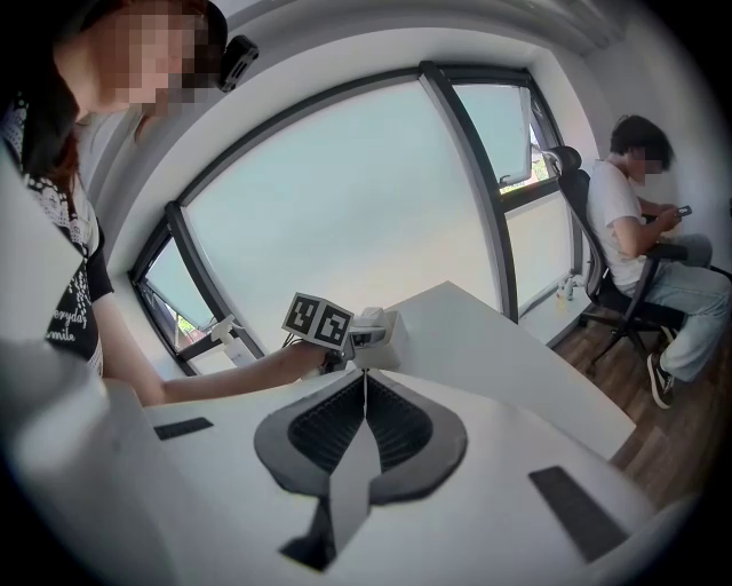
The range from the camera to the spot at (411, 268) is 0.923 meters.
The camera sees the spot at (316, 204) at a depth of 0.792 meters.
Between the spot at (227, 361) and the spot at (232, 332), the one closer to the camera is the spot at (232, 332).
The Euclidean distance from the spot at (432, 285) to the spot at (503, 378) measures 0.781 meters.
Of the spot at (503, 378) and the spot at (432, 285), the camera is closer to the spot at (503, 378).
